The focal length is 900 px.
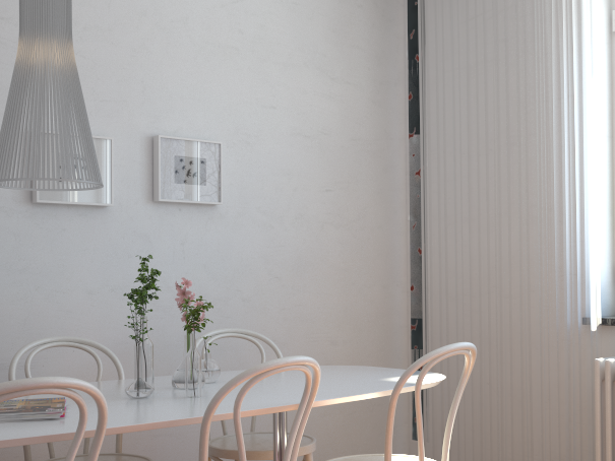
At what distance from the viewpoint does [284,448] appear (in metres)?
2.95

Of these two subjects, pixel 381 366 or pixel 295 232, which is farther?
pixel 381 366

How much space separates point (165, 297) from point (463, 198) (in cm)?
149

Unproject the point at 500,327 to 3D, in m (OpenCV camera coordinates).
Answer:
(0.89, 0.45, 4.09)

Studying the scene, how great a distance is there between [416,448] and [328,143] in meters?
1.63

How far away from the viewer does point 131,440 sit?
3675 mm

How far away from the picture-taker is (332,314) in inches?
172

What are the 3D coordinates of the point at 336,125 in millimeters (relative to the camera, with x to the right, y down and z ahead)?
(146, -515, 4448)

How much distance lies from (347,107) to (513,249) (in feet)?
3.63

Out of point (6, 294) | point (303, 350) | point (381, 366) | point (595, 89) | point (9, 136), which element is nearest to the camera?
point (9, 136)

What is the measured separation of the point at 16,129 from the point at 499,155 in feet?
7.58

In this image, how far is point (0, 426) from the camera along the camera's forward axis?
2.14m

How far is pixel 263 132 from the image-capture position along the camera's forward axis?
4.17 m

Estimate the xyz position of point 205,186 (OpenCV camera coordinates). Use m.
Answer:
(-0.43, -0.19, 3.91)

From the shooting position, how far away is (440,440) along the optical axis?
4.39 meters

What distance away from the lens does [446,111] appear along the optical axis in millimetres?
4402

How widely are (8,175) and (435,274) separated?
2.53 metres

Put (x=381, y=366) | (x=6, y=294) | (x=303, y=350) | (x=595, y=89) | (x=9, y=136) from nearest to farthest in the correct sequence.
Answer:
1. (x=9, y=136)
2. (x=6, y=294)
3. (x=595, y=89)
4. (x=303, y=350)
5. (x=381, y=366)

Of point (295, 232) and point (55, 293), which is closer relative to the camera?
point (55, 293)

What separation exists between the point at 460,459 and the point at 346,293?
38.4 inches

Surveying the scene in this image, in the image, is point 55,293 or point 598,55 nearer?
point 55,293

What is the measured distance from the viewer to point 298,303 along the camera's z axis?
4244mm

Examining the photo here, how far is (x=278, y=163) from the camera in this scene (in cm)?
421
